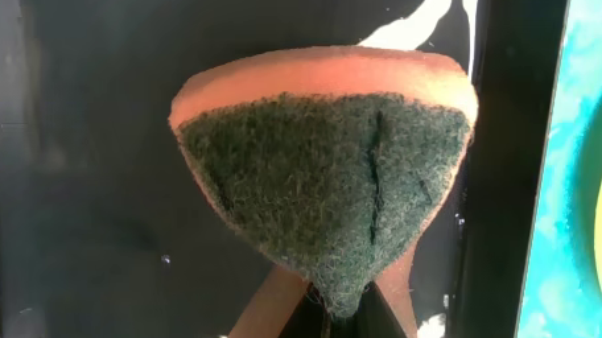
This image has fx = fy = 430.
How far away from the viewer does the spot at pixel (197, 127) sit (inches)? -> approx. 3.2 in
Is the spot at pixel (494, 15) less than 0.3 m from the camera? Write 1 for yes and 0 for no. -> 1
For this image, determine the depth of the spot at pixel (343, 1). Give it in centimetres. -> approx. 14.1 cm
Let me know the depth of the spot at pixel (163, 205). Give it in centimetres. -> approx. 15.9 cm
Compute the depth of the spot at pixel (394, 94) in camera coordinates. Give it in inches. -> approx. 3.0 in
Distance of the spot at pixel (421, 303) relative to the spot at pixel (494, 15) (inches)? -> approx. 4.3 in
